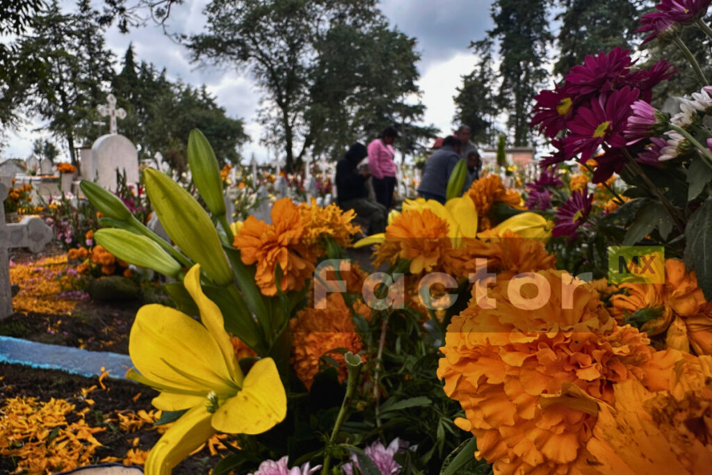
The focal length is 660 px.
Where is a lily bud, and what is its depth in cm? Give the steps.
Location: (188, 225)
Opposite edges: (147, 170), (229, 282)
Apparent size = √((229 − 147)² + (282 − 170)²) = 139 px
Actual size ≈ 10.5 cm
Depth = focal length × actual size / apparent size = 660 × 10.5 / 139 = 49.9 cm
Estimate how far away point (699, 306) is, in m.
0.383
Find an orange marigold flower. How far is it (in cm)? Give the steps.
Location: (503, 256)
Opposite edges: (452, 256), (555, 256)
Apparent size = 555 − 452 = 103 px
Actual size ≈ 7.9 cm
Depth = focal length × actual size / apparent size = 660 × 7.9 / 103 = 50.6 cm
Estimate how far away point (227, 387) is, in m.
0.457
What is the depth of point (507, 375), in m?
0.331
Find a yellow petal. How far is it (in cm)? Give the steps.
Location: (213, 321)
Opposite edges: (188, 271), (241, 384)
Apparent size = √((241 − 188)² + (384 − 271)²) = 125 px
Actual size ≈ 8.2 cm
Depth = focal length × actual size / apparent size = 660 × 8.2 / 125 = 43.3 cm
